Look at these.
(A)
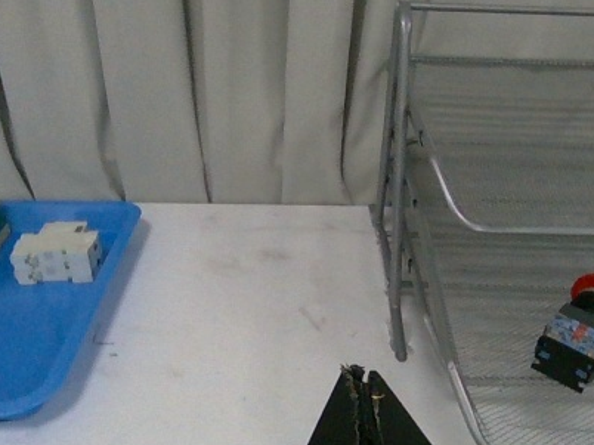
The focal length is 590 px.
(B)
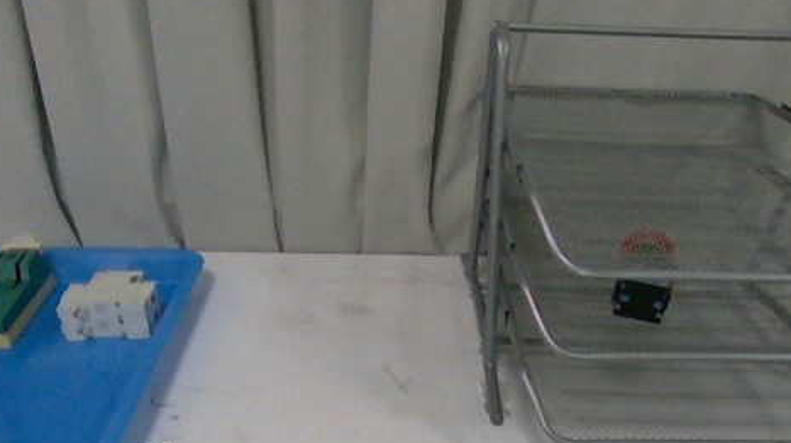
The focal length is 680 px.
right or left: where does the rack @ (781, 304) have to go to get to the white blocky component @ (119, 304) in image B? left
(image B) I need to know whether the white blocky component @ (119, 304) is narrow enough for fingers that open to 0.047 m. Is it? nope
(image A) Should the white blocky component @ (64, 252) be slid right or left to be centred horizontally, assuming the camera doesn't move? right
